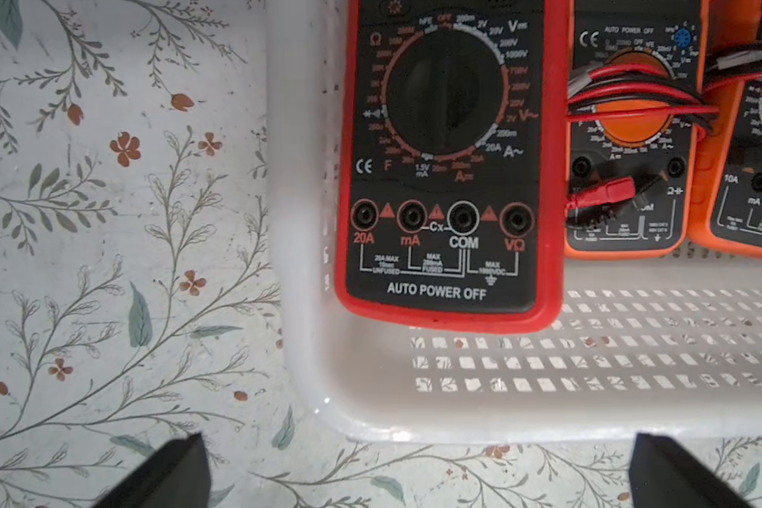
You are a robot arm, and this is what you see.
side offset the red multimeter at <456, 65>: 0.016 m to the right.
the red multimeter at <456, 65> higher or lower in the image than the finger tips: Higher.
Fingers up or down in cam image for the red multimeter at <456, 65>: Up.
